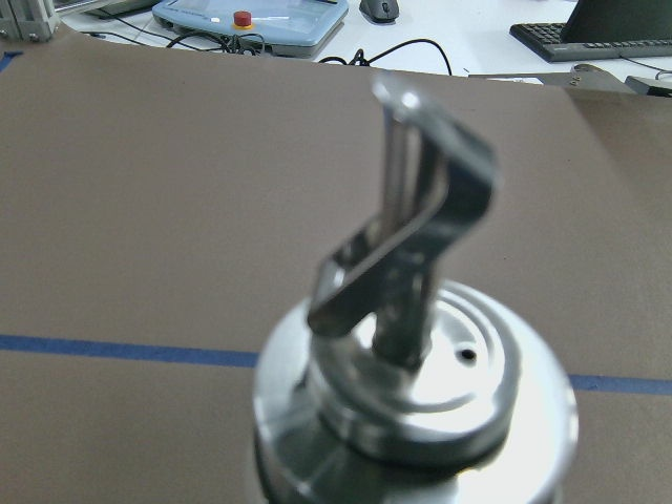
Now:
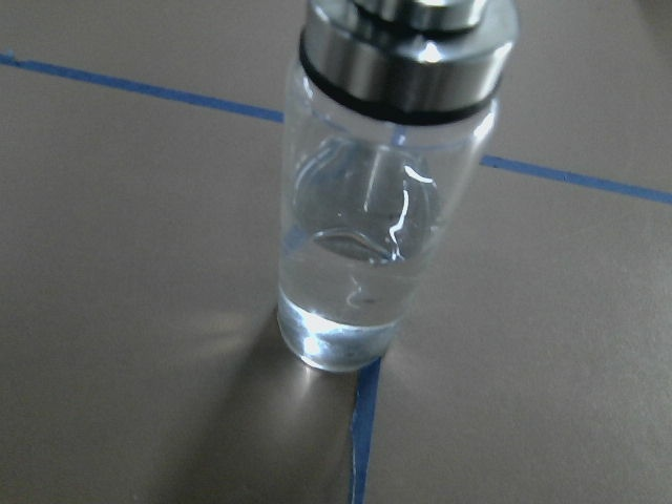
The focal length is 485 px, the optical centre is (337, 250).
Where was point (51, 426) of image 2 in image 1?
out of view
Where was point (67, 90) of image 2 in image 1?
[17, 370]
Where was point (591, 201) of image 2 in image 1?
[632, 411]
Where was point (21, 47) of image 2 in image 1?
out of view
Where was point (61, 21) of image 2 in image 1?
[9, 272]
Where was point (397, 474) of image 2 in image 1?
out of view
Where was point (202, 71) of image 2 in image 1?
[174, 314]
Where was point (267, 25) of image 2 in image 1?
[240, 239]
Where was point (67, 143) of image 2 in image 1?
[18, 451]
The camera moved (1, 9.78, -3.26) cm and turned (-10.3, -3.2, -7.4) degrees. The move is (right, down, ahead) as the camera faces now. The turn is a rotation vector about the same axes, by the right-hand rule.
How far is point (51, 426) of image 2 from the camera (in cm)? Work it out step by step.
Same point in image 1: out of view, so can't triangulate
Estimated depth ≈ 20.2 cm
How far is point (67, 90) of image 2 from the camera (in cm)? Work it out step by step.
Same point in image 1: (17, 370)
Lens distortion: small
With the camera's turn undone = (17, 370) rotated by (10.3, 3.2, 7.4) degrees = (54, 240)
Disparity in y = 240 - 90 = 150 px
Pixels from centre = 240 - 250 = -10 px
Depth = (focal length × move down - pixels from centre × move ahead) / disparity = (485 × 9.78 - (-10) × (-3.26)) / 150 = (4743.3 - 32.6) / 150 = 4710.7 / 150 = 31.4 cm
